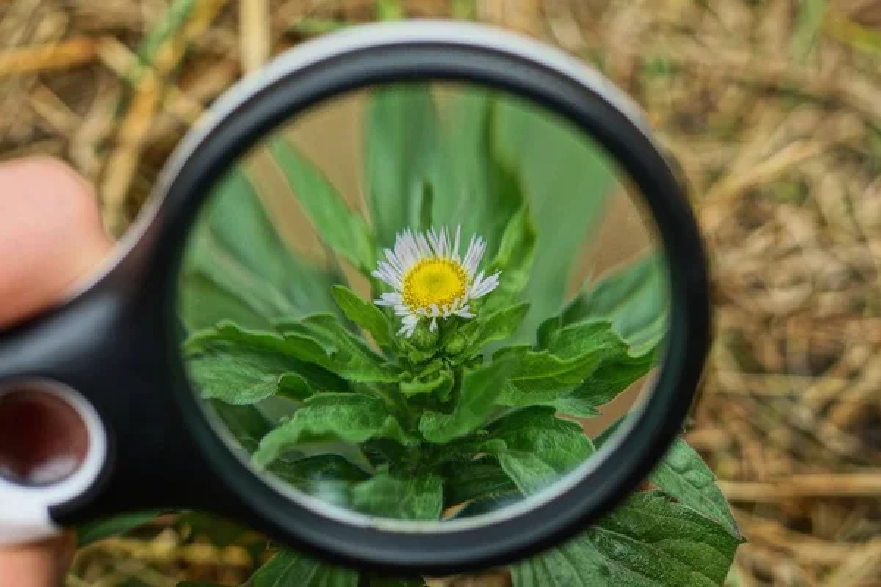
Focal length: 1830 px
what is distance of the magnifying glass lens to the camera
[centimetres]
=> 26.0 centimeters
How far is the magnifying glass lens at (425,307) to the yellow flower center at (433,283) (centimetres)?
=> 0.4 centimeters
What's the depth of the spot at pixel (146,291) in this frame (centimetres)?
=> 23.0 centimeters
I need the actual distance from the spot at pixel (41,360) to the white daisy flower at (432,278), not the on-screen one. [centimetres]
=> 6.0 centimeters
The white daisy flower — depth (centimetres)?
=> 26.3 centimeters
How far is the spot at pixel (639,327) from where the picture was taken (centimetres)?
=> 25.7 centimeters
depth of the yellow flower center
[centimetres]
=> 26.2 centimeters
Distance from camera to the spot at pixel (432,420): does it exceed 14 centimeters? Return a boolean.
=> True
